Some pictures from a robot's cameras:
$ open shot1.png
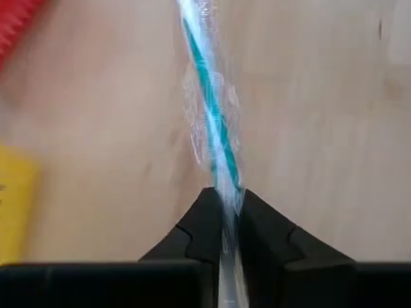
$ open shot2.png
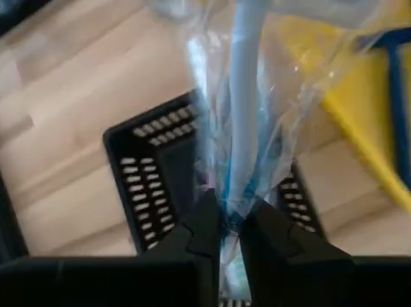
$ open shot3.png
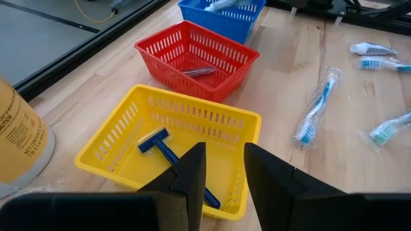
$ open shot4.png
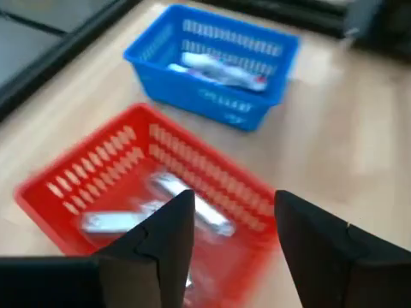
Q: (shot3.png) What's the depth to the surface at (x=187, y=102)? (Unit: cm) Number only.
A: 23.8
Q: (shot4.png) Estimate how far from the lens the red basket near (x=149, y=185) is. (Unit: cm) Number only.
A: 23.6
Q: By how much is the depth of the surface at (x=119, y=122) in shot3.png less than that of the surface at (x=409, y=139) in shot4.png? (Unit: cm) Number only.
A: 6.1
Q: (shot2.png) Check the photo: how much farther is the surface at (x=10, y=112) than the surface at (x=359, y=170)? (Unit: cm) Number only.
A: 7.9
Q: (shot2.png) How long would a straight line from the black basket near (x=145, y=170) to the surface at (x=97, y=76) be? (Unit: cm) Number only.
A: 11.2
